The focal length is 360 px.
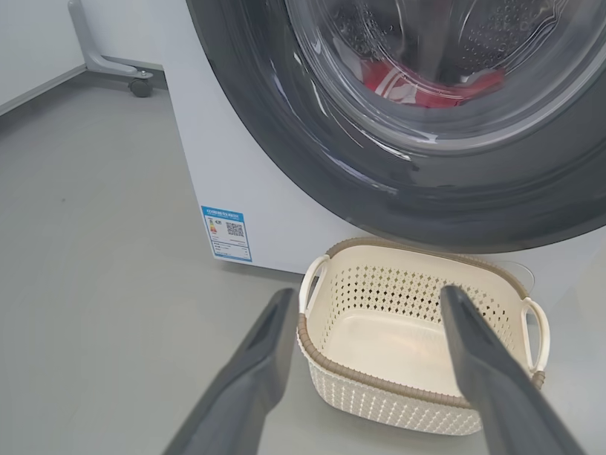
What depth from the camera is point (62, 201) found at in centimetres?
72.8

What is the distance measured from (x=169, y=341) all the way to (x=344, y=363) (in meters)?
0.236

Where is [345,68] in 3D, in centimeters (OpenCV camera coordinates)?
(4.5, -15.9, 37.6)

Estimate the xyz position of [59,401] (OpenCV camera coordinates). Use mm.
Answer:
(-281, 203, 447)

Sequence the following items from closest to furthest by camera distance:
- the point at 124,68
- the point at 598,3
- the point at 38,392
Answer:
the point at 598,3 → the point at 38,392 → the point at 124,68

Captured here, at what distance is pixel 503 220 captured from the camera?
31.2 centimetres

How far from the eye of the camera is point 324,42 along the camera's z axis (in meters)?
0.366

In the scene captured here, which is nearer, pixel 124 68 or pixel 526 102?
pixel 526 102

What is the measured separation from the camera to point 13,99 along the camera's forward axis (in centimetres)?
90.7

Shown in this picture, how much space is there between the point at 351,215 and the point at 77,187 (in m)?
0.612

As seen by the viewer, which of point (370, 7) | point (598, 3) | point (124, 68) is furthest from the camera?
point (124, 68)

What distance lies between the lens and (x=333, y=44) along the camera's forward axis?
370mm

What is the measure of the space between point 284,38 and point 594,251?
427 mm

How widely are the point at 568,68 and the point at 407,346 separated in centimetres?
37.4

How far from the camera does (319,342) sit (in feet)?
1.526

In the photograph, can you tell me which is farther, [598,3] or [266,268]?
[266,268]

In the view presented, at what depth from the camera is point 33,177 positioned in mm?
782

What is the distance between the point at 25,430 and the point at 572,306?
0.771 m

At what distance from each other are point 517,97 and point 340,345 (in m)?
0.364

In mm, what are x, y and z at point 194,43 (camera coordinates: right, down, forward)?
(-102, -176, 383)

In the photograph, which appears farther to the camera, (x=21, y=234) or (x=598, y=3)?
(x=21, y=234)

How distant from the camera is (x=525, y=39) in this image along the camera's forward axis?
12.99 inches

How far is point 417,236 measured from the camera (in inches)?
13.79
